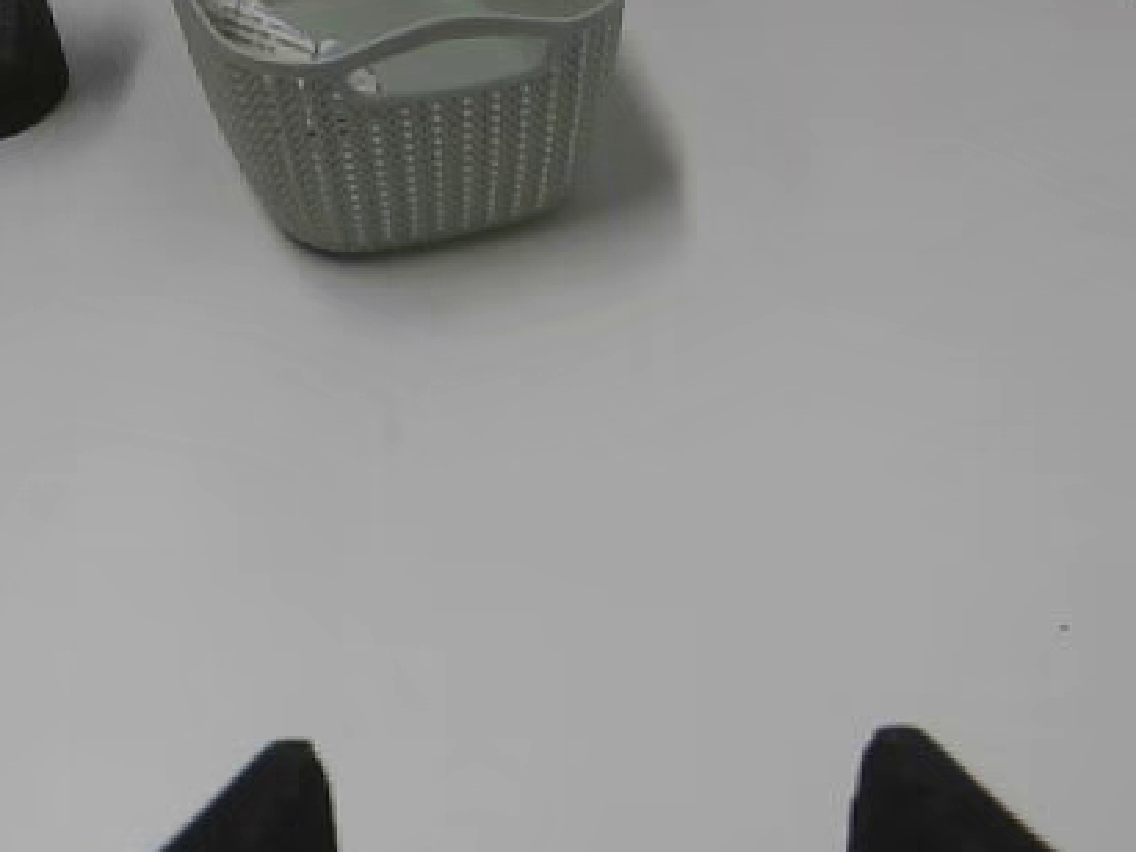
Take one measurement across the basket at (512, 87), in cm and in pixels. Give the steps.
Physical span: about 13.3 cm
Opposite edges: (208, 96), (601, 96)
Apparent span = 601 - 208 = 393 px
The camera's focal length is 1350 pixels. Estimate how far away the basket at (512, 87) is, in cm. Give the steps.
Depth = focal length * physical span / apparent span = 1350 * 13.3 / 393 = 45.7 cm
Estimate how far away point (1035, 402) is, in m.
0.465
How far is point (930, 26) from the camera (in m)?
0.598
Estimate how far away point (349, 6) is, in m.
0.594
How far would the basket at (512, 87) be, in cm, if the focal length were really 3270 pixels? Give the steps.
Depth = focal length * physical span / apparent span = 3270 * 13.3 / 393 = 110.7 cm
